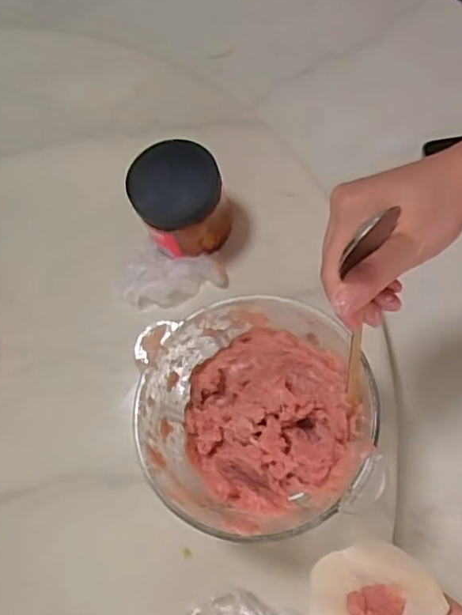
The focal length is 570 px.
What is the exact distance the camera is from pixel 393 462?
486 millimetres

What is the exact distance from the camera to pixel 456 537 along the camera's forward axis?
493 millimetres

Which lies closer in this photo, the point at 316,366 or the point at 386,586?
the point at 386,586

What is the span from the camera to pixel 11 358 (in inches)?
22.71

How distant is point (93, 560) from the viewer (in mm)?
506

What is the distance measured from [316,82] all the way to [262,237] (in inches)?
9.35

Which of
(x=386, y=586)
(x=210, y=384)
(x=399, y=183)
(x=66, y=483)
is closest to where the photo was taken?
(x=399, y=183)

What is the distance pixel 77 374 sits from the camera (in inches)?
22.00

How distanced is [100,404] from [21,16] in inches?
24.04

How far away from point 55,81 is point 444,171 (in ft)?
1.71

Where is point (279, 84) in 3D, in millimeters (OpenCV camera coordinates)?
(58, -266, 680)

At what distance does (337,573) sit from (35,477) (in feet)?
0.98

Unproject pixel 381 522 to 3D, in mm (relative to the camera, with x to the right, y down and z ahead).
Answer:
(126, 180, 470)

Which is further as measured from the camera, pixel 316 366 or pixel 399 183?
pixel 316 366

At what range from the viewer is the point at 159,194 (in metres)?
0.52

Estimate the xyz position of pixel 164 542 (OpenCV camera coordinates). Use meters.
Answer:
(-0.056, 0.202, 0.494)

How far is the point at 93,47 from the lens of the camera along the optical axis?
67.8 cm

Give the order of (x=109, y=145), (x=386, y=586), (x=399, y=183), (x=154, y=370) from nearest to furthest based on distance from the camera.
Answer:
(x=399, y=183) < (x=386, y=586) < (x=154, y=370) < (x=109, y=145)

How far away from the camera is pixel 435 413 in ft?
1.79

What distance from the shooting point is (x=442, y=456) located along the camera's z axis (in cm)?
53.0

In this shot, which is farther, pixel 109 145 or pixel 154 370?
pixel 109 145

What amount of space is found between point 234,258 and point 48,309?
0.657 ft

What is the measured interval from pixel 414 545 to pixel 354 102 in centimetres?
49.2
